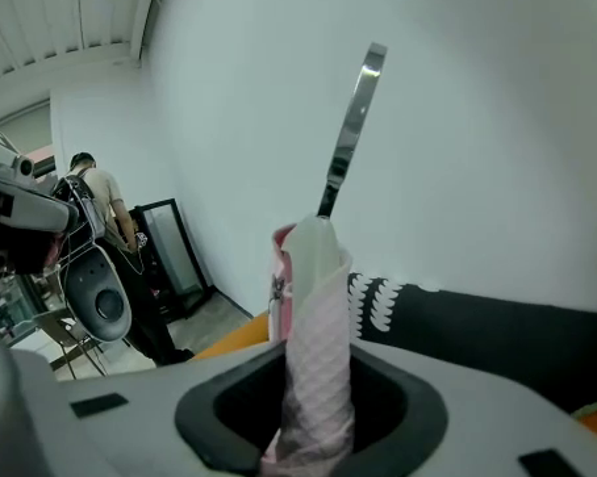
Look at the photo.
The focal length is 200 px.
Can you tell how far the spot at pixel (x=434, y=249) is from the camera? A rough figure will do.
The spot at pixel (x=434, y=249) sits about 29 cm away.
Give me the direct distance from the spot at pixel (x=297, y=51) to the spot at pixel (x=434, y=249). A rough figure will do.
Looks like 51 cm.
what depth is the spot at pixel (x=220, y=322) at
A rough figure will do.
Somewhere near 124 cm.
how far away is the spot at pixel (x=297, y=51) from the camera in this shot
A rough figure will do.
35 cm, roughly.
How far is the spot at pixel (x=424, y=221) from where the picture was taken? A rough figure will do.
That's 29 cm.
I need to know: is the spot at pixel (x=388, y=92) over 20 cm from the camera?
Yes
